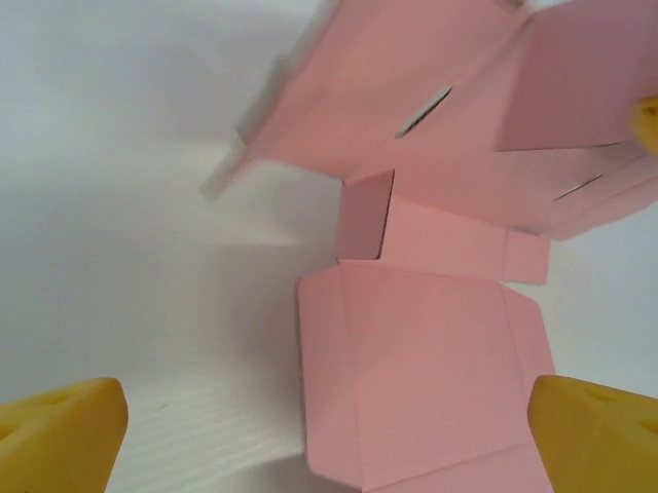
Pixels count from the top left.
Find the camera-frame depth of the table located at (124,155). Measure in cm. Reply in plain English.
From the viewpoint of this photo, the table located at (124,155) is 19.0 centimeters away.

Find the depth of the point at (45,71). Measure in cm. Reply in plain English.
From the viewpoint of this photo, the point at (45,71) is 18.6 centimeters away.

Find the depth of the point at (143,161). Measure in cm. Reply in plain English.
From the viewpoint of this photo, the point at (143,161) is 19.3 centimeters away.

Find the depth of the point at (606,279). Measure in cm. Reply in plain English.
From the viewpoint of this photo, the point at (606,279) is 33.2 centimeters away.

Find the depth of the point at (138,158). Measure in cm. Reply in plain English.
From the viewpoint of this photo, the point at (138,158) is 19.2 centimeters away.

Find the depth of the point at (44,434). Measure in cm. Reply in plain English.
From the viewpoint of this photo, the point at (44,434) is 6.8 centimeters away.

